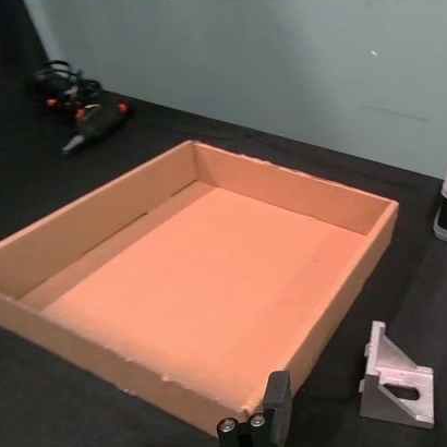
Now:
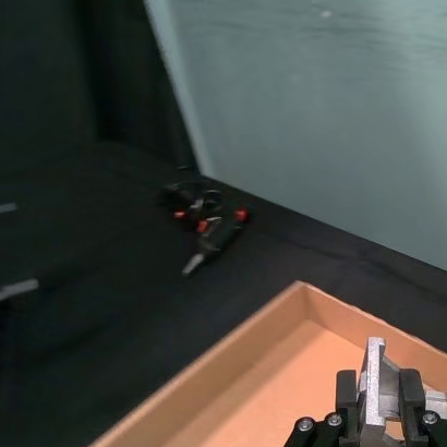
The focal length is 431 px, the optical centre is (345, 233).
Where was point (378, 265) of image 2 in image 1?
[263, 144]
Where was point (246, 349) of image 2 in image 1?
[139, 193]
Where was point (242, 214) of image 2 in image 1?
[123, 107]
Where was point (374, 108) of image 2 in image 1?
[254, 30]
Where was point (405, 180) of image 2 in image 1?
[287, 103]
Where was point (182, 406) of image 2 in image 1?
[76, 233]
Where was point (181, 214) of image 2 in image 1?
[54, 101]
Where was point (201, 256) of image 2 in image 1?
[81, 137]
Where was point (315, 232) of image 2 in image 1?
[201, 123]
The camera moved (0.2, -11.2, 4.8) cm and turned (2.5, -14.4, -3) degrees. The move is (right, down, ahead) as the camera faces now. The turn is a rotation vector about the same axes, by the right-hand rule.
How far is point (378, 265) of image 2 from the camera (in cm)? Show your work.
Same point in image 1: (263, 144)
Lens distortion: small
Corrected for the turn = (263, 144) rotated by (-2.5, 14.4, 3) degrees = (377, 163)
Disparity in y = 163 - 265 = -102 px
Pixels from centre = 163 - 233 = -70 px
Depth = (focal length × move down - pixels from centre × move ahead) / disparity = (431 × (-11.2) - (-70) × 4.8) / (-102) = (-4827.2 - (-336)) / (-102) = -4491.2 / (-102) = 44.0 cm
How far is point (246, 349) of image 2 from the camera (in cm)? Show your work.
Same point in image 1: (139, 193)
Lens distortion: small
Corrected for the turn = (139, 193) rotated by (-2.5, 14.4, 3) degrees = (262, 207)
Disparity in y = 207 - 349 = -142 px
Pixels from centre = 207 - 233 = -26 px
Depth = (focal length × move down - pixels from centre × move ahead) / disparity = (431 × (-11.2) - (-26) × 4.8) / (-142) = (-4827.2 - (-124.8)) / (-142) = -4702.4 / (-142) = 33.1 cm
